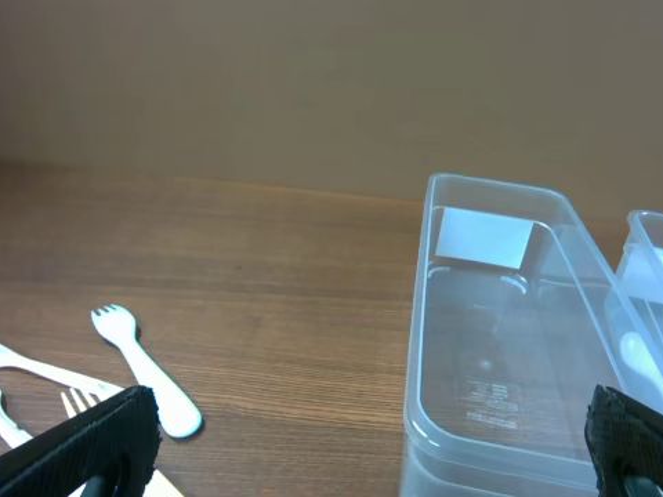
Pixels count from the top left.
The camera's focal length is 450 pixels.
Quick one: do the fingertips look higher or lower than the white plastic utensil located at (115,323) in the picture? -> The fingertips are lower in the picture.
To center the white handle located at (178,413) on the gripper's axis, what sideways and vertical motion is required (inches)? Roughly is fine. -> Lining the jaws up with the white handle located at (178,413) requires a translation of 5 inches to the left and 6 inches down.
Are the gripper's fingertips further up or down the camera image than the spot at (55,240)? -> The gripper's fingertips are further down in the camera image.
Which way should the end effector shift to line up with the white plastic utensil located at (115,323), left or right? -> To reach the white plastic utensil located at (115,323), the hand has to go left.
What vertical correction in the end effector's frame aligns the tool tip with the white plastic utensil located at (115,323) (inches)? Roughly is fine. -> The up/down move of the end effector in its own frame that lines it up with the white plastic utensil located at (115,323) is 5 inches down.
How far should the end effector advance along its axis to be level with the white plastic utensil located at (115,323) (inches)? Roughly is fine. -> The forward distance from the fingertips along the approach axis to the white plastic utensil located at (115,323) is 8 inches.
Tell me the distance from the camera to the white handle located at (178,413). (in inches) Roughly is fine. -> From the lens, the white handle located at (178,413) is about 11 inches away.
